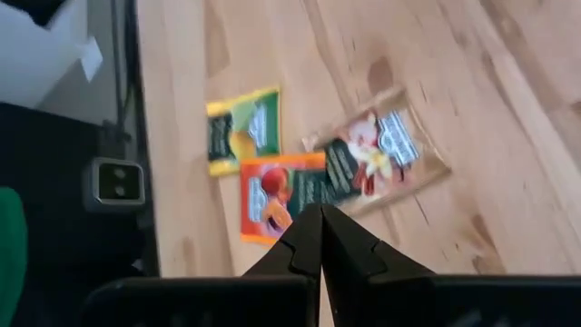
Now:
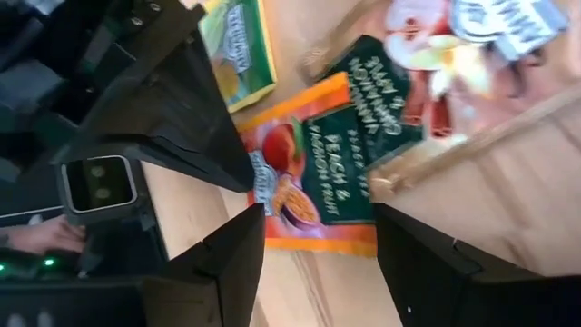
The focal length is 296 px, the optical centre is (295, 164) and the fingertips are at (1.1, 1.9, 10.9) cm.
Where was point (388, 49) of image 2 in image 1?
[349, 147]
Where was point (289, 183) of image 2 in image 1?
[278, 204]
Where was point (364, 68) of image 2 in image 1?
[336, 154]
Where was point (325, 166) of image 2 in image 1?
[304, 199]
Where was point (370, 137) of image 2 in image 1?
[334, 189]
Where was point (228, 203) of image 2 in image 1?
[226, 209]
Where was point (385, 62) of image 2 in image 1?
[346, 153]
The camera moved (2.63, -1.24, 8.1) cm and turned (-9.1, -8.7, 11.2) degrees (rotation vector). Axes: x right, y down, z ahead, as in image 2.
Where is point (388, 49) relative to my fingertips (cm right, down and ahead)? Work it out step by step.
Same point in image 1: (349, 147)
Lens distortion: small
Without the rotation = (349, 147) rotated by (9.1, 8.7, -11.2) degrees = (389, 82)
Shift in y = 82 - 49 = 33 px
Pixels from centre = 82 - 164 = -82 px
Depth = (focal length · move down - pixels from centre · move ahead) / shift = (296 · (-1.24) - (-82) · 8.1) / 33 = (-367.04 - (-664.2)) / 33 = 297.16 / 33 = 9.0 cm
Right of the camera = (x - centre x) · depth / focal length = (388 - 295) · 9.0 / 296 = 2.8 cm
Down from the camera = (y - centre y) · depth / focal length = (49 - 164) · 9.0 / 296 = -3.5 cm
From the fingertips = (right, down, depth) - fingertips = (2.8, -3.5, 9.0) - (1.1, 1.9, 10.9) = (1.7, -5.4, -1.9) cm
Between the fingers? no
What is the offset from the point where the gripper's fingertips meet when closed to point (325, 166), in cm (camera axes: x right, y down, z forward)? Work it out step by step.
Same point in image 1: (304, 199)
Lens distortion: small
Without the rotation = (304, 199) rotated by (9.1, 8.7, -11.2) degrees = (351, 145)
Shift in x = 351 - 325 = 26 px
Pixels from centre = 351 - 295 = 56 px
Depth = (focal length · move right - pixels from centre · move ahead) / shift = (296 · 2.63 - 56 · 8.1) / 26 = (778.48 - 453.6) / 26 = 324.88 / 26 = 12.5 cm
Right of the camera = (x - centre x) · depth / focal length = (325 - 295) · 12.5 / 296 = 1.3 cm
Down from the camera = (y - centre y) · depth / focal length = (166 - 164) · 12.5 / 296 = 0.1 cm
From the fingertips = (right, down, depth) - fingertips = (1.3, 0.1, 12.5) - (1.1, 1.9, 10.9) = (0.2, -1.8, 1.6) cm
Between the fingers? no
